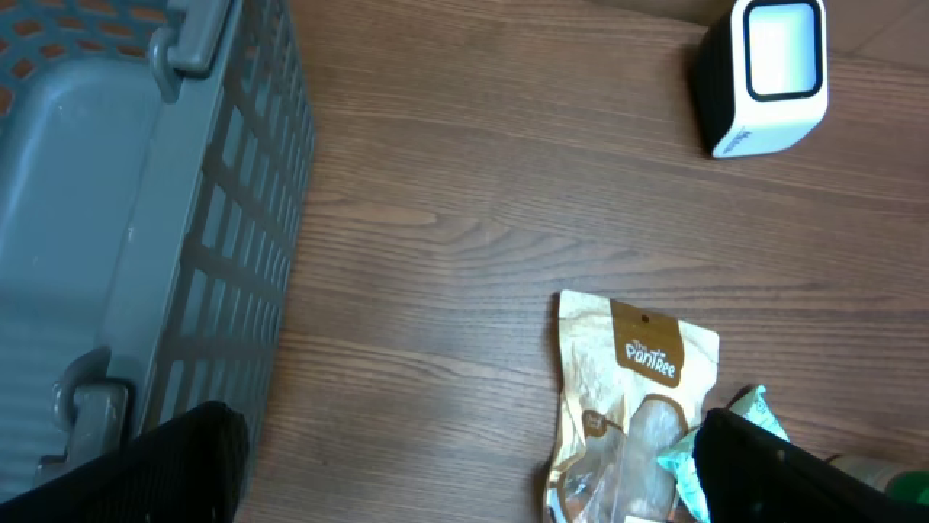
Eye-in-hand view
end effector to the grey basket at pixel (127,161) axial (mm):
324
the grey basket horizontal side vs hand:
left
